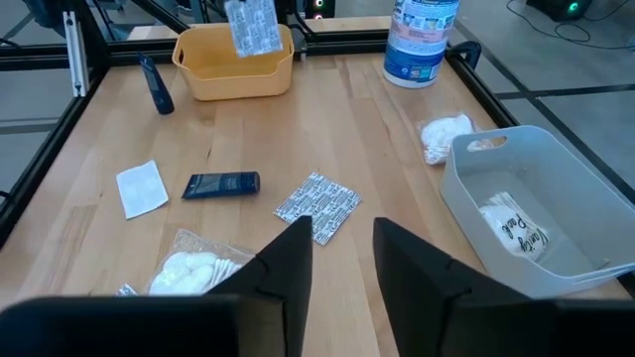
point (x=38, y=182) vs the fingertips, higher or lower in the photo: Higher
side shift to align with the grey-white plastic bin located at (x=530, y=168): Right: 28 centimeters
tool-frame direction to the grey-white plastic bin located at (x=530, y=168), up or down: Down
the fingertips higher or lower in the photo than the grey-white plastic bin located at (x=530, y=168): Lower
